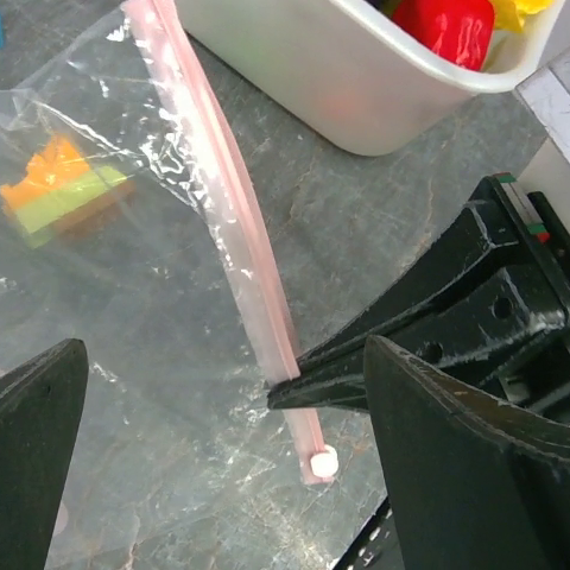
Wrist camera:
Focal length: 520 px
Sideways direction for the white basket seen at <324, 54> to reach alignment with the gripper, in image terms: left.
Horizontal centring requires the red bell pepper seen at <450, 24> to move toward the left.
